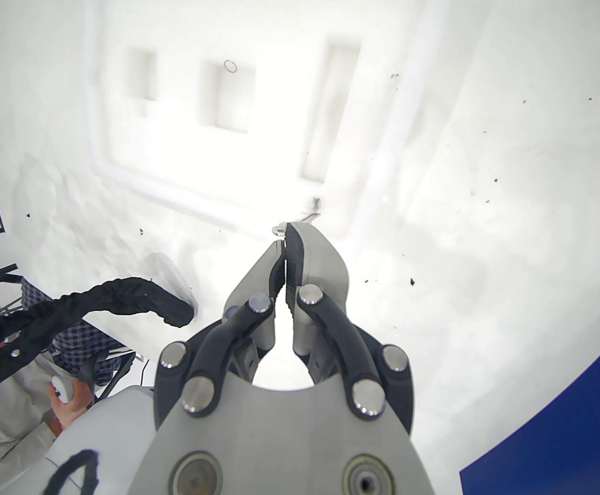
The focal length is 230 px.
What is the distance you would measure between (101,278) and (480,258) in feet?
1.78

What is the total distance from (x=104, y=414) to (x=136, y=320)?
0.723ft

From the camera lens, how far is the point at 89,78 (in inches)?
7.43

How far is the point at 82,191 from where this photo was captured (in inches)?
12.12

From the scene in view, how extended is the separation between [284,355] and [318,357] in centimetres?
25.5

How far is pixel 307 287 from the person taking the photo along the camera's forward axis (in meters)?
0.09

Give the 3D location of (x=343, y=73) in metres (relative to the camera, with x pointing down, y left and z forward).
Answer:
(-0.115, -0.029, 0.143)

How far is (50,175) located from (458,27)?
543 millimetres

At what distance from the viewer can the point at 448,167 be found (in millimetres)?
173

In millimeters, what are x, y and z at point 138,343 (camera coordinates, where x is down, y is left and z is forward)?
(187, 316, 420)

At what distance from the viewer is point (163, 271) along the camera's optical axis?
0.32 meters

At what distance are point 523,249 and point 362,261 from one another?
0.436 ft

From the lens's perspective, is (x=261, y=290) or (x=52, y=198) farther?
(x=52, y=198)

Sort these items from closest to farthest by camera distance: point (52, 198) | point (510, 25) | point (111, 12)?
point (510, 25) → point (111, 12) → point (52, 198)

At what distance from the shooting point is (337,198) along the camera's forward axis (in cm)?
17.7

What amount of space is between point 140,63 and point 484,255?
0.35 m

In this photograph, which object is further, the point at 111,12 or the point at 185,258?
the point at 185,258

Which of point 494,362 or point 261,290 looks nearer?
point 261,290

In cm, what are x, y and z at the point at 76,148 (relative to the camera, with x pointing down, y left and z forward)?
(-13.7, 31.1, 27.8)

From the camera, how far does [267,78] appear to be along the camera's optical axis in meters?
0.16

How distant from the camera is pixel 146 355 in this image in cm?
42.8

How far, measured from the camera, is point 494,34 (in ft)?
0.43

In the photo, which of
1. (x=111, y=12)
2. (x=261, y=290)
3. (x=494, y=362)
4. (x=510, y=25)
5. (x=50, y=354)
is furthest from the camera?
(x=50, y=354)
